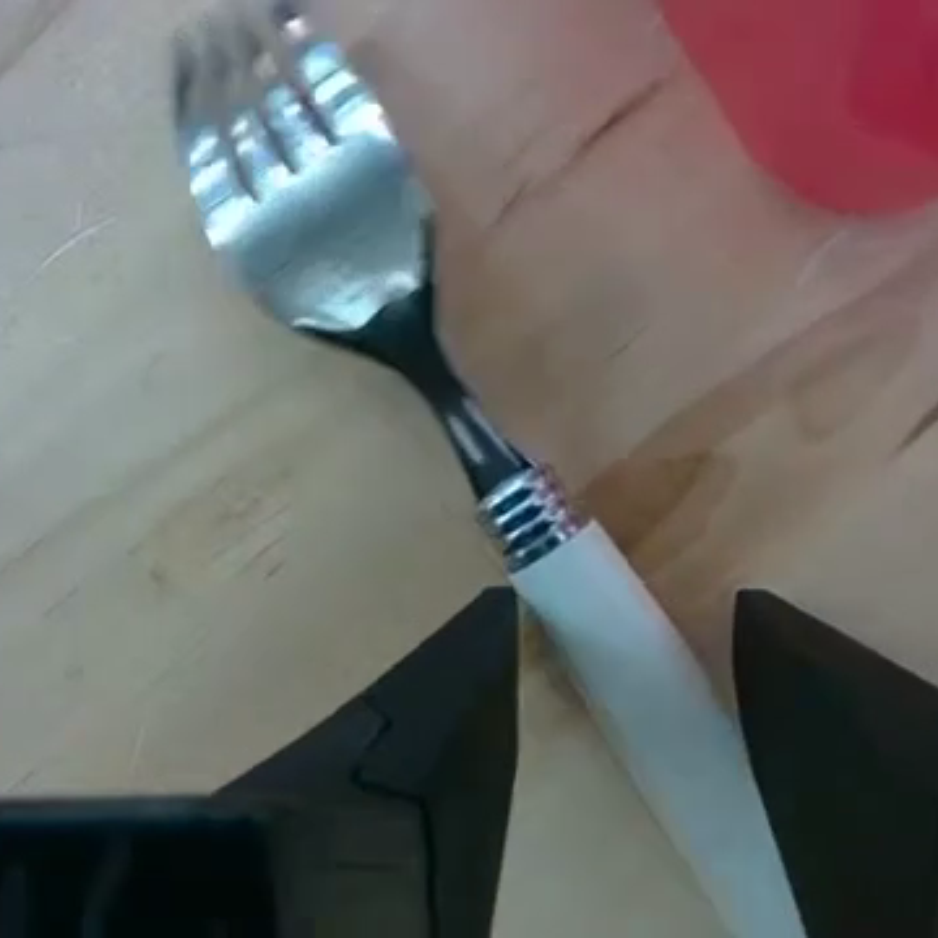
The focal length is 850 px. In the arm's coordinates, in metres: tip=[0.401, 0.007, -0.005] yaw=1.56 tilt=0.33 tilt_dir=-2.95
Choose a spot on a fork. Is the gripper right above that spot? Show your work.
Fork: pixel (316, 209)
Where the gripper would land: (629, 623)
Offset right in the image ≈ -0.038 m
Offset up in the image ≈ 0.052 m
Image right, in the arm's axes = (cos(yaw), sin(yaw)) = (cos(1.56), sin(1.56)) = (0.011, 1.000)
Image up, in the arm's axes = (-sin(yaw), cos(yaw)) = (-1.000, 0.011)
Move = offset right × image right + offset up × image up = -0.038 × (0.011, 1.000) + 0.052 × (-1.000, 0.011) = (-0.052, -0.037) m
Target = tip + move = (0.401, 0.007) + (-0.052, -0.037) = (0.349, -0.030) m
Length of the move = √((-0.052)² + (-0.037)²) = 0.064 m
Lined up (within 0.02 m)? 0.064 ≥ 0.02, so no
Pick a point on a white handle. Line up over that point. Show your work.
White handle: pixel (668, 728)
Where the gripper would land: (629, 623)
Offset right in the image ≈ 0.005 m
Offset up in the image ≈ -0.011 m
Image right, in the arm's axes = (cos(yaw), sin(yaw)) = (cos(1.56), sin(1.56)) = (0.011, 1.000)
Image up, in the arm's axes = (-sin(yaw), cos(yaw)) = (-1.000, 0.011)
Move = offset right × image right + offset up × image up = 0.005 × (0.011, 1.000) + (-0.011) × (-1.000, 0.011) = (0.011, 0.005) m
Target = tip + move = (0.401, 0.007) + (0.011, 0.005) = (0.412, 0.012) m
Length of the move = √(0.011² + 0.005²) = 0.012 m
Lined up before moving (within 0.02 m)? 0.012 < 0.02, so yes
